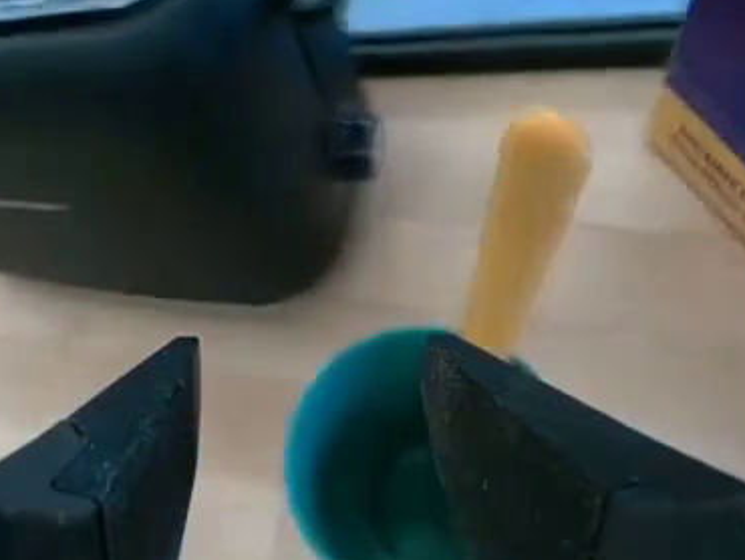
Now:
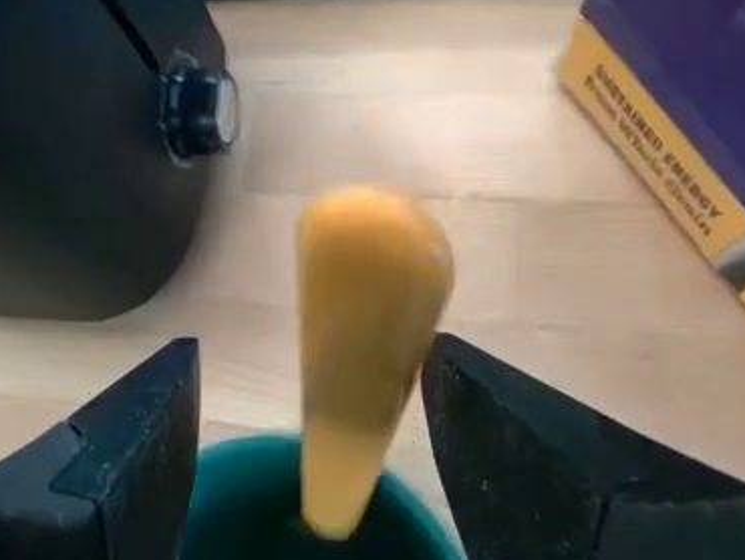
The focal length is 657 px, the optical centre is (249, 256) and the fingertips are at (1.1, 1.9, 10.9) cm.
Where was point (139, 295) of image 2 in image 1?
[293, 286]
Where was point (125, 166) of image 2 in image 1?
[303, 180]
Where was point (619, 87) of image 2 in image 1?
[698, 141]
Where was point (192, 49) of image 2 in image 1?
[353, 103]
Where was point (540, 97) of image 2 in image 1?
[636, 154]
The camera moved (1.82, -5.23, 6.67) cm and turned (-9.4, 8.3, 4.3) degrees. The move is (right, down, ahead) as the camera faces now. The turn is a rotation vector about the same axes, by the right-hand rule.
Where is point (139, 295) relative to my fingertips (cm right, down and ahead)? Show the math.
Same point in image 1: (293, 286)
Lens distortion: small
With the camera's turn undone = (293, 286) rotated by (9.4, -8.3, -4.3) degrees = (196, 178)
Parallax in y = 178 − 295 = -117 px
Pixels from centre = 178 − 256 = -78 px
Depth = (focal length × move down − pixels from centre × move ahead) ÷ parallax = (657 × (-5.23) − (-78) × 6.67) ÷ (-117) = (-3436.11 − (-520.26)) ÷ (-117) = -2915.85 ÷ (-117) = 24.9 cm
Right of the camera = (x − centre x) × depth ÷ focal length = (139 − 249) × 24.9 ÷ 657 = -4.2 cm
Down from the camera = (y − centre y) × depth ÷ focal length = (295 − 256) × 24.9 ÷ 657 = 1.5 cm
Offset = (right, down, depth) − fingertips = (-4.2, 1.5, 24.9) − (1.1, 1.9, 10.9) = (-5.3, -0.4, 14.0) cm
Between the fingers? no
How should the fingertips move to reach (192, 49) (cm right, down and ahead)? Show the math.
Same point in image 1: (353, 103)
Lens distortion: small
With the camera's turn undone = (353, 103) rotated by (9.4, -8.3, -4.3) degrees = (243, -18)
Parallax in y = -18 − 49 = -67 px
Pixels from centre = -18 − 256 = -274 px
Depth = (focal length × move down − pixels from centre × move ahead) ÷ parallax = (657 × (-5.23) − (-274) × 6.67) ÷ (-67) = (-3436.11 − (-1827.58)) ÷ (-67) = -1608.53 ÷ (-67) = 24.0 cm
Right of the camera = (x − centre x) × depth ÷ focal length = (192 − 249) × 24.0 ÷ 657 = -2.1 cm
Down from the camera = (y − centre y) × depth ÷ focal length = (49 − 256) × 24.0 ÷ 657 = -7.6 cm
Offset = (right, down, depth) − fingertips = (-2.1, -7.6, 24.0) − (1.1, 1.9, 10.9) = (-3.2, -9.5, 13.1) cm
Between the fingers? no
